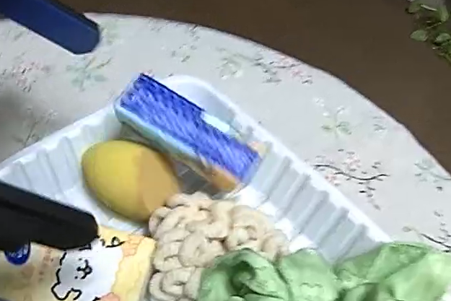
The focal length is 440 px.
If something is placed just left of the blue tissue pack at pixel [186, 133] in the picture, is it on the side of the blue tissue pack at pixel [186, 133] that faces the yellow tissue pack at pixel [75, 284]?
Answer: yes
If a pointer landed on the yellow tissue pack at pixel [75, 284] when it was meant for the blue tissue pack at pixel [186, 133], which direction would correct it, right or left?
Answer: right
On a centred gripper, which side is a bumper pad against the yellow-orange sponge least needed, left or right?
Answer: right
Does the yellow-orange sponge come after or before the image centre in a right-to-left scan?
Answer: after
